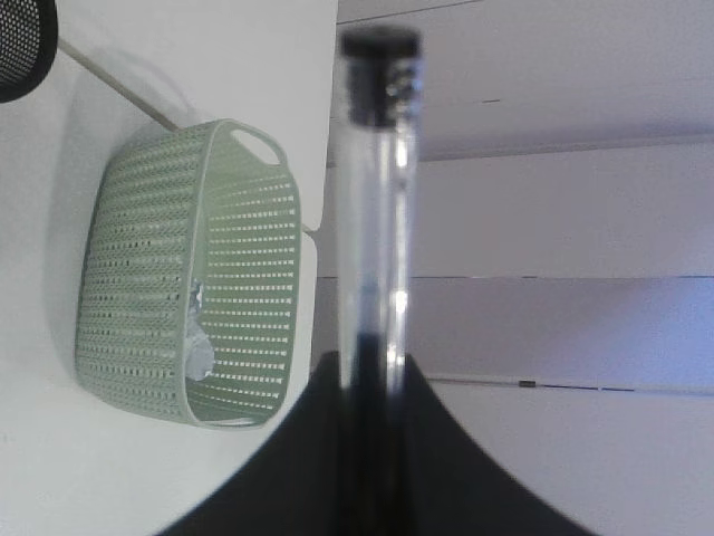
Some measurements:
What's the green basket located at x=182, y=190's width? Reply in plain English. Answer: Width-wise, the green basket located at x=182, y=190 comes in at 170 mm.
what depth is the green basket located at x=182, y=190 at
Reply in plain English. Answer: From where the picture was taken, the green basket located at x=182, y=190 is about 346 mm away.
